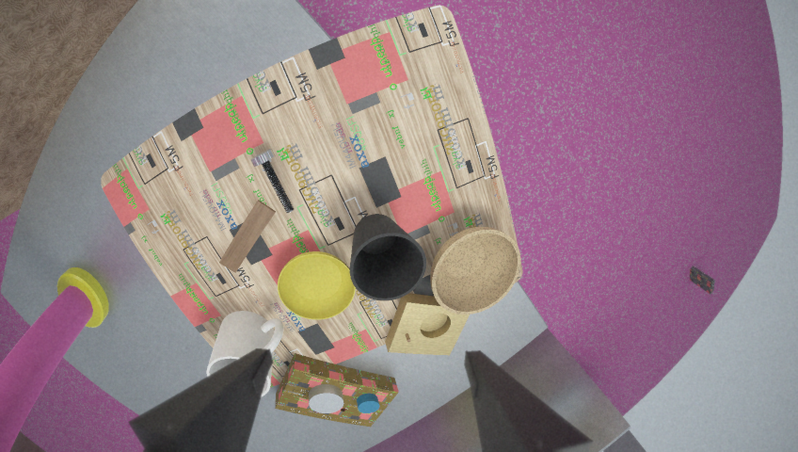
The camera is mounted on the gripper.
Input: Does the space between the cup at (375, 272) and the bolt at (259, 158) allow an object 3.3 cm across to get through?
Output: Yes.
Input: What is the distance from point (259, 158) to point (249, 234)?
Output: 9.1 cm.
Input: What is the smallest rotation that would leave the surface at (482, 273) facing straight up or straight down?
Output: 40 degrees.
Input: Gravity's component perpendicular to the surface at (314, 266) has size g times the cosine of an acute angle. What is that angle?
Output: 0 degrees.
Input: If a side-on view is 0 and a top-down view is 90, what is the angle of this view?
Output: 64 degrees.
